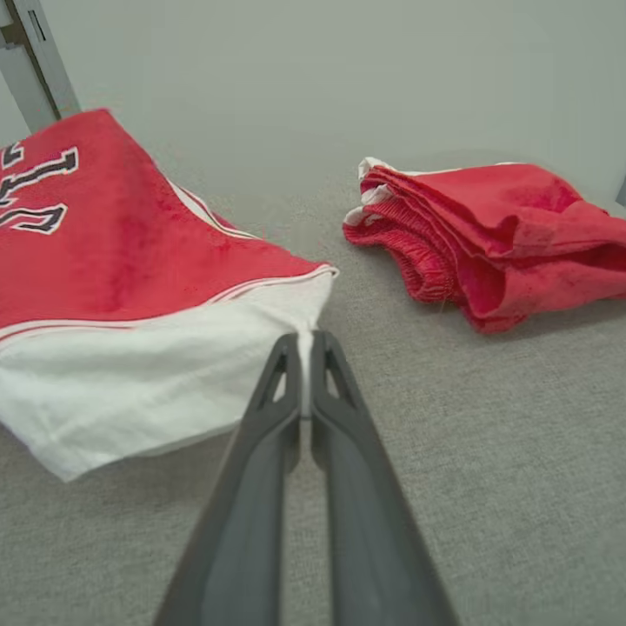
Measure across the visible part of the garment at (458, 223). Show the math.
True size ≈ 16.3 cm
Opposite edges: (360, 175), (608, 297)
Apparent size = √((608 - 360)² + (297 - 175)²) = 276 px
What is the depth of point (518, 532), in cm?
16.1
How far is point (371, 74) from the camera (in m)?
0.624
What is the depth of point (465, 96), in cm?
66.8
